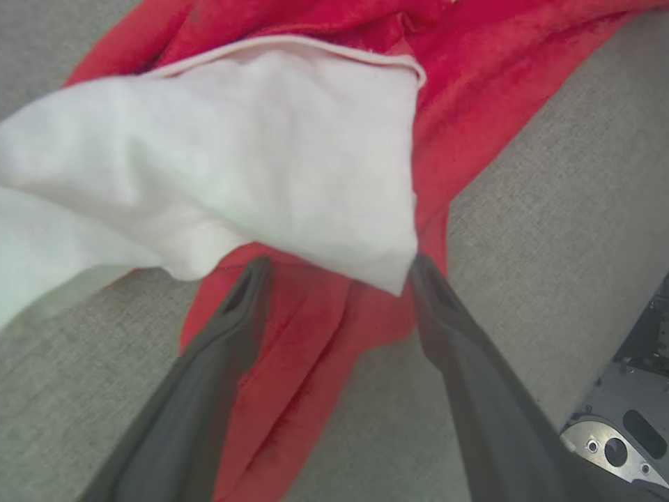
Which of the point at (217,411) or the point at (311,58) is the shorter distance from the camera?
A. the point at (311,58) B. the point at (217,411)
B
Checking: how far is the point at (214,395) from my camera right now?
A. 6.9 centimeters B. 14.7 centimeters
A
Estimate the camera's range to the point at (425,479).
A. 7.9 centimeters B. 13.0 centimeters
B
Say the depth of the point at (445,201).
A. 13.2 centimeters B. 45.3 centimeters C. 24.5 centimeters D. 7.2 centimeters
A
